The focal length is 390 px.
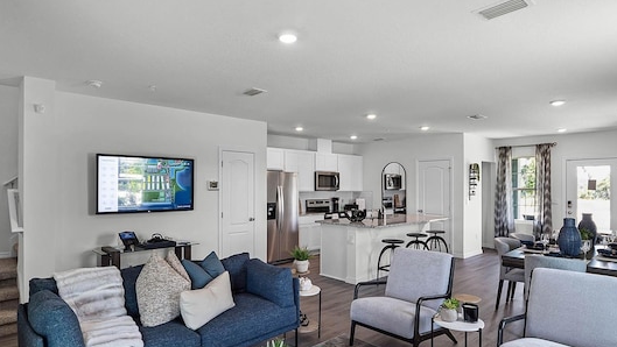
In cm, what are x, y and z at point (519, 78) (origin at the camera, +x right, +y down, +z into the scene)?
(210, -95, 395)

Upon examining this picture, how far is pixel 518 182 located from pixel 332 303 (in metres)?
6.08

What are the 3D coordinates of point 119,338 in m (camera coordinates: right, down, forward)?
(-1.22, 1.07, 2.42)

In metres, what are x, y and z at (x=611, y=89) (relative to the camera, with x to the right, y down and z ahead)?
(3.32, -0.92, 4.36)

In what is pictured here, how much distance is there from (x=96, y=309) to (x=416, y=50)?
317 cm

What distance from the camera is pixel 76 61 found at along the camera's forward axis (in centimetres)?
335

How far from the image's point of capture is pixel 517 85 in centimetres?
421

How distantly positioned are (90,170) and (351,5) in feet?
12.4

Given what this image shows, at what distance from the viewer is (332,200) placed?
29.9 ft

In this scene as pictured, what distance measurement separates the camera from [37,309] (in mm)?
2294

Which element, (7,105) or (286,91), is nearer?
(286,91)

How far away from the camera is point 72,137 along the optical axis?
4476 millimetres

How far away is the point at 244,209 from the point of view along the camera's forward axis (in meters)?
6.14

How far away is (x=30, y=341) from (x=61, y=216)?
8.26ft

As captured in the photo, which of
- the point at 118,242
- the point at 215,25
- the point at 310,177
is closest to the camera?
the point at 215,25

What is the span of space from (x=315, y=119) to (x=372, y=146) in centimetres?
353

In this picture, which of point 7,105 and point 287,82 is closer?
point 287,82

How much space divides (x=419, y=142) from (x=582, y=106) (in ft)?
11.4

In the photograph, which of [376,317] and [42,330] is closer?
[42,330]

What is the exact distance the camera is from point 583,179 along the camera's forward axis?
309 inches

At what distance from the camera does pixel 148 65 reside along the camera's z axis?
11.4 ft

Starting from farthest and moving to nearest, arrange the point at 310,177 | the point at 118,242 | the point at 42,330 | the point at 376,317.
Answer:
the point at 310,177 > the point at 118,242 > the point at 376,317 > the point at 42,330

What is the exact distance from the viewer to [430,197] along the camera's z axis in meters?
8.33
